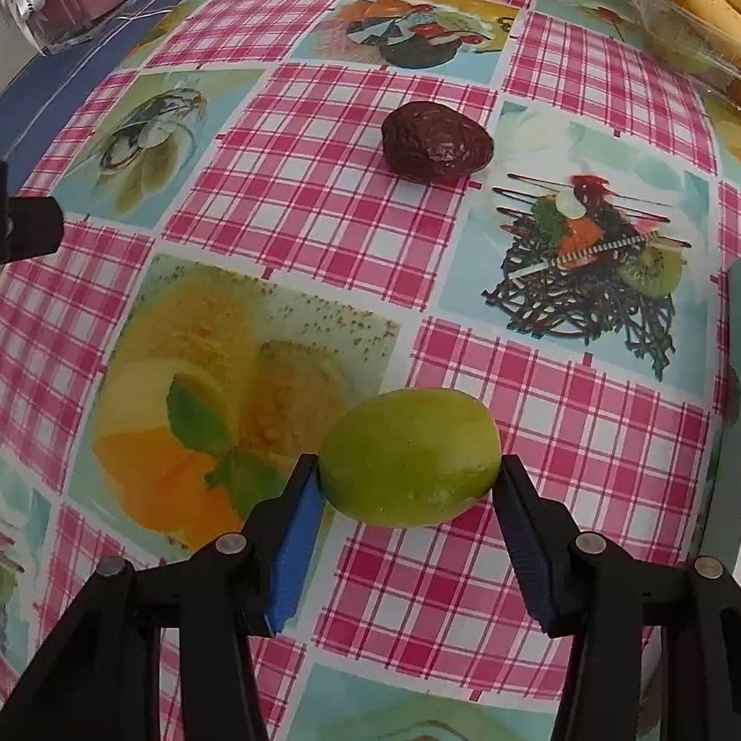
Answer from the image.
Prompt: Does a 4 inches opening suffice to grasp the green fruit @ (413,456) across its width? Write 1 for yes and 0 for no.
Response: 1

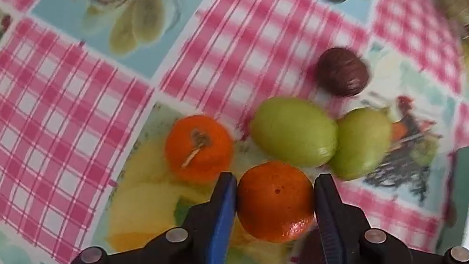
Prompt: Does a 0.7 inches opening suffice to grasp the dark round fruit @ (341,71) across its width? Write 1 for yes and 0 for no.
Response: 0

